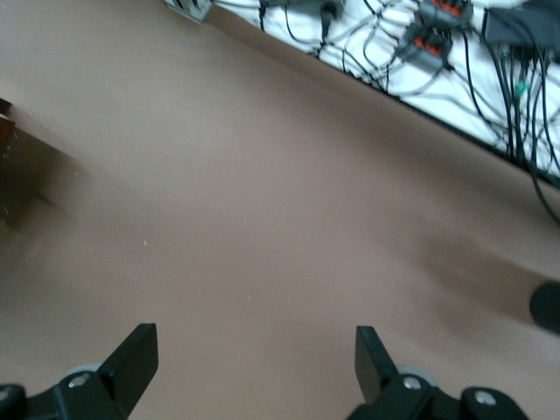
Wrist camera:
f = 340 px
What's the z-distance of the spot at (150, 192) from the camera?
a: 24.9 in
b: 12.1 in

a

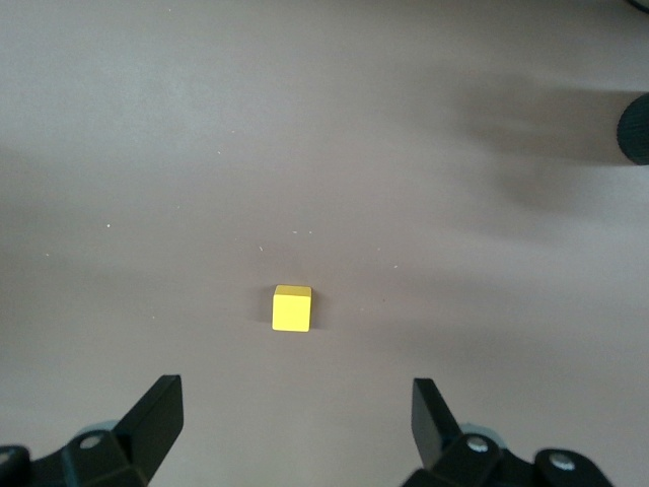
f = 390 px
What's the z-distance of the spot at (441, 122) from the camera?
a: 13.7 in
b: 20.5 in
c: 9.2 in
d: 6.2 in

b

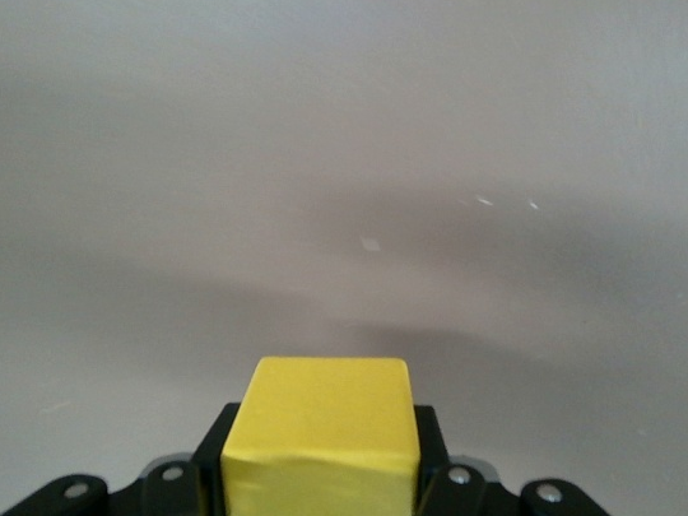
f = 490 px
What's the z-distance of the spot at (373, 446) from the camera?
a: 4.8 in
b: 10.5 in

a

